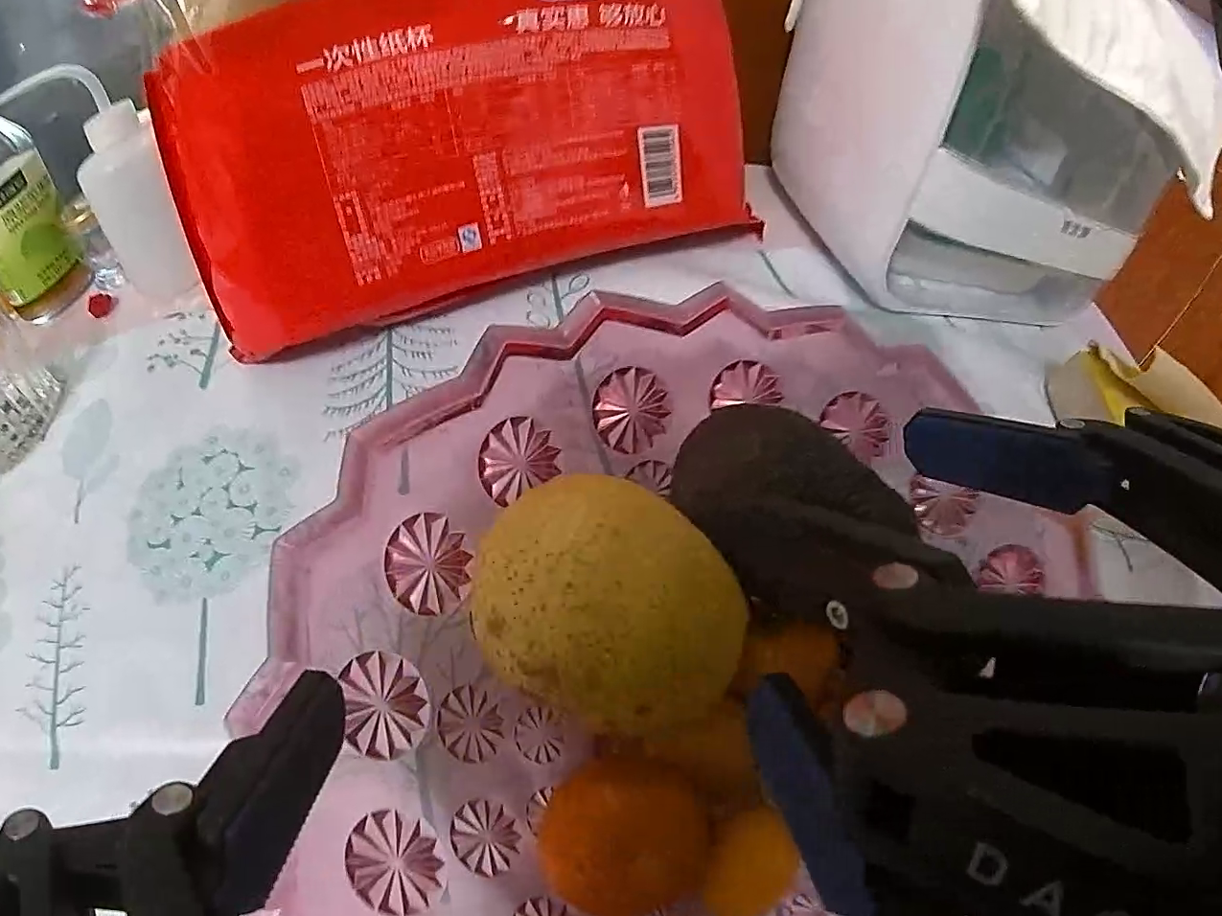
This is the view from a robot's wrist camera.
How wide should I open the fingers to get around the yellow fruit near (603, 608)?
[A] 0.070 m [B] 0.046 m
Answer:
A
Length of the straight line joining the yellow fruit near (603, 608) and the cloth near (39, 660)?
[A] 0.250 m [B] 0.490 m [C] 0.065 m [D] 0.128 m
Answer:
A
what is distance of the cloth near (39, 660) to the camera
[A] 0.120 m [B] 0.049 m [C] 0.189 m [D] 0.077 m
Answer:
C
